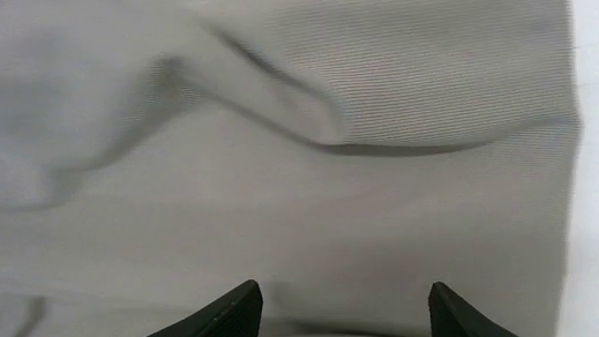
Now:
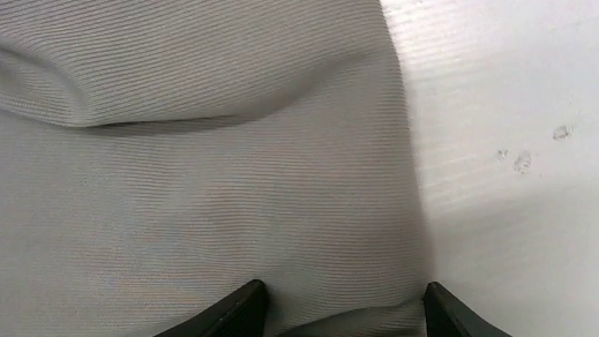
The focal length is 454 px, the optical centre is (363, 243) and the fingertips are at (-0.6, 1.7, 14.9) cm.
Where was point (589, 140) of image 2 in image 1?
out of view
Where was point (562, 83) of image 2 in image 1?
out of view
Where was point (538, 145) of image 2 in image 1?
out of view
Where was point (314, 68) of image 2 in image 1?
[510, 126]
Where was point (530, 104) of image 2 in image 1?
out of view
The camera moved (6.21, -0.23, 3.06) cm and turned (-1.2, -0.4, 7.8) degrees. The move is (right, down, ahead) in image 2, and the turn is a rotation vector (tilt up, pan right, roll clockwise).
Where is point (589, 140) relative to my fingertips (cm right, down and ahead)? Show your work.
Same point in image 1: out of view, so can't triangulate
Depth ~ 14.3 cm
Right of the camera = (x - centre x) * depth / focal length = (589 - 363) * 14.3 / 454 = 7.1 cm
Down from the camera = (y - centre y) * depth / focal length = (140 - 243) * 14.3 / 454 = -3.2 cm
Offset = (right, down, depth) - fingertips = (7.1, -3.2, 14.3) - (-0.6, 1.7, 14.9) = (7.7, -4.9, -0.6) cm
Between the fingers? no
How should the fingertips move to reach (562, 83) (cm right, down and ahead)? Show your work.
Same point in image 1: out of view, so can't triangulate
Depth ~ 13.9 cm
Right of the camera = (x - centre x) * depth / focal length = (562 - 363) * 13.9 / 454 = 6.1 cm
Down from the camera = (y - centre y) * depth / focal length = (83 - 243) * 13.9 / 454 = -4.9 cm
Offset = (right, down, depth) - fingertips = (6.1, -4.9, 13.9) - (-0.6, 1.7, 14.9) = (6.7, -6.6, -1.0) cm
Between the fingers? no
